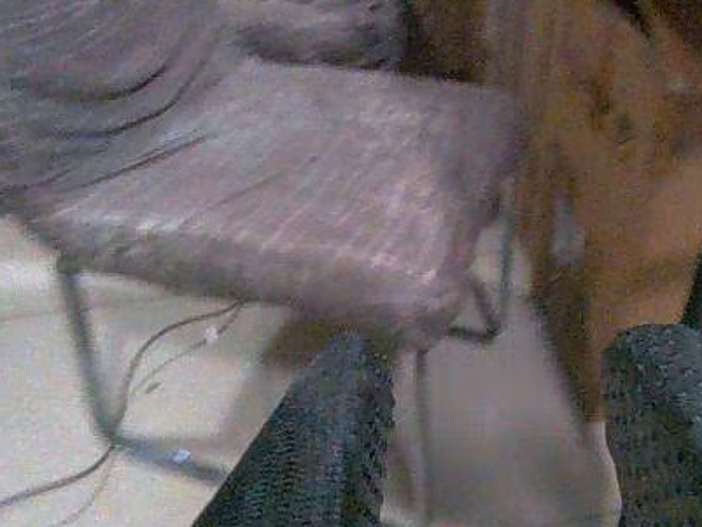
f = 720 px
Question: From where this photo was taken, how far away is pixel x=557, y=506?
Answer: Approximately 833 mm.

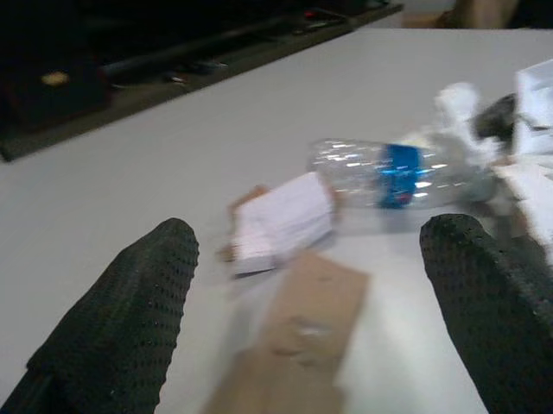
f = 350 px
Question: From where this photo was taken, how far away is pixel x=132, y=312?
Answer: Approximately 63 mm.

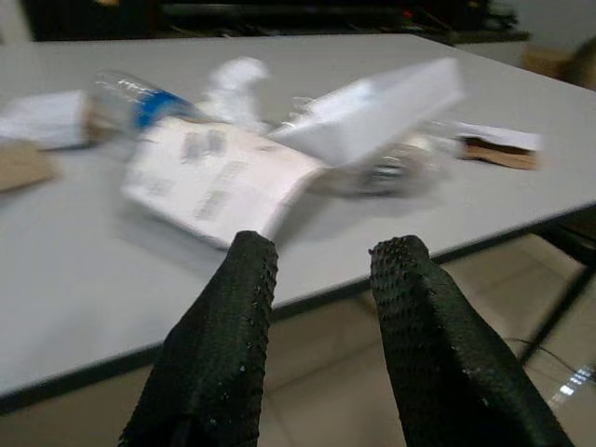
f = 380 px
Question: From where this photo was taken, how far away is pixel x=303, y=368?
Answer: Approximately 907 mm.

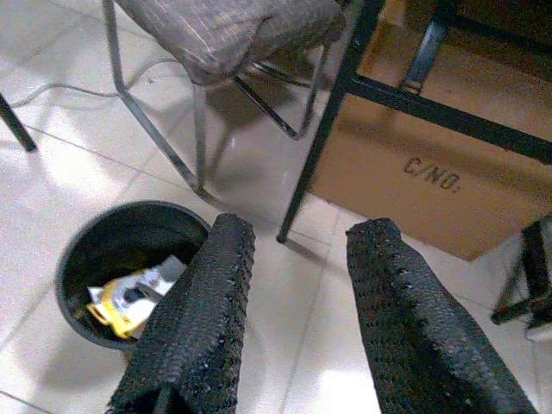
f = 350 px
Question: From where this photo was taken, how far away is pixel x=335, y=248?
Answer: Approximately 868 mm.

